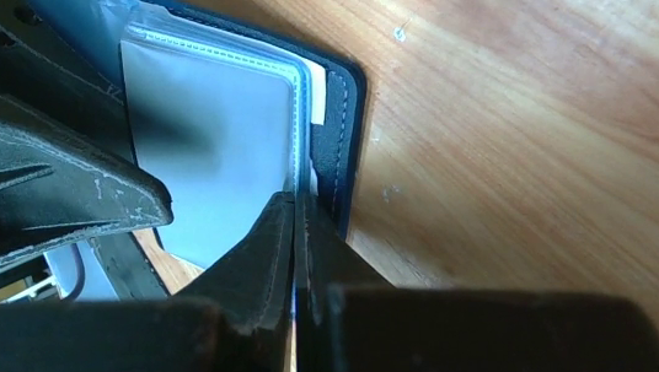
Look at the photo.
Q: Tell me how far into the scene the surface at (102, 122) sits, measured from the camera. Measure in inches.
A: Looking through the camera, the surface at (102, 122) is about 6.3 inches away.
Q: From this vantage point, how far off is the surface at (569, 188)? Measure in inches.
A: The camera sees the surface at (569, 188) at a depth of 3.6 inches.
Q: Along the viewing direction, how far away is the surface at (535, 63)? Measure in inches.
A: The distance from the camera to the surface at (535, 63) comes out to 3.4 inches.
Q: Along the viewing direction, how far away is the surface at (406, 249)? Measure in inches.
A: The surface at (406, 249) sits 5.2 inches from the camera.
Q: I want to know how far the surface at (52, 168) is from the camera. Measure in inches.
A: As far as I can tell, the surface at (52, 168) is 5.7 inches from the camera.
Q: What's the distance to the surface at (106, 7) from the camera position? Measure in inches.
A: The scene depth at the surface at (106, 7) is 5.8 inches.
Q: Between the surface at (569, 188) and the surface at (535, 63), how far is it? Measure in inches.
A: Taking depth into account, the surface at (535, 63) and the surface at (569, 188) are 0.9 inches apart.
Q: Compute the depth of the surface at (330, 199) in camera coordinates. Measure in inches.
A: From the viewpoint of this photo, the surface at (330, 199) is 5.5 inches away.
